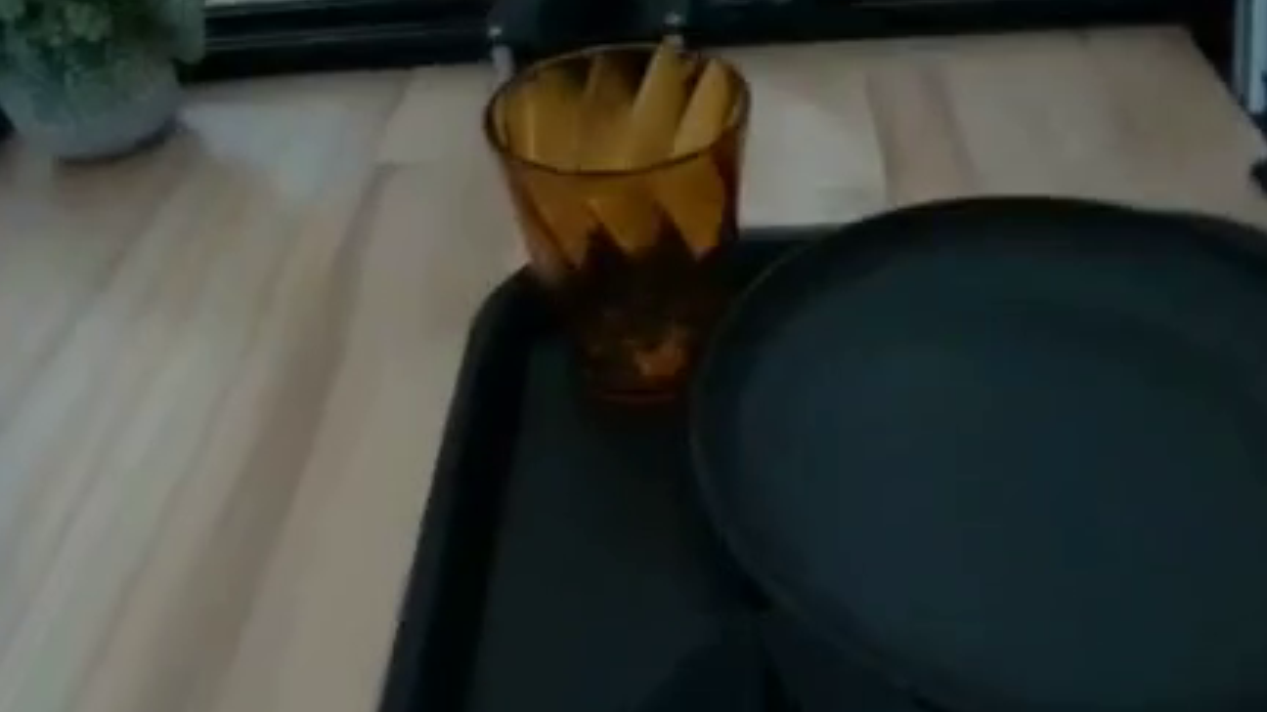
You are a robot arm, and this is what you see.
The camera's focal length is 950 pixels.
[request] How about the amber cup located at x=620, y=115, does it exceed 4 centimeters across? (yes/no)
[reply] yes
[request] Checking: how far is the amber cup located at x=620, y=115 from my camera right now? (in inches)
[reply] About 13.6 inches.
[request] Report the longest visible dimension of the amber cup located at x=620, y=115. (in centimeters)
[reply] My estimate is 12.8 centimeters.
